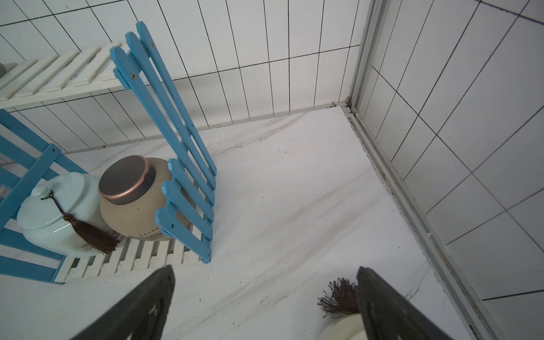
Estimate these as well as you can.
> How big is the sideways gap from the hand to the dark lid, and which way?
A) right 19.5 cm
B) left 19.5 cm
B) left 19.5 cm
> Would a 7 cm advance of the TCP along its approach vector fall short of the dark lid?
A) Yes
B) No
A) Yes
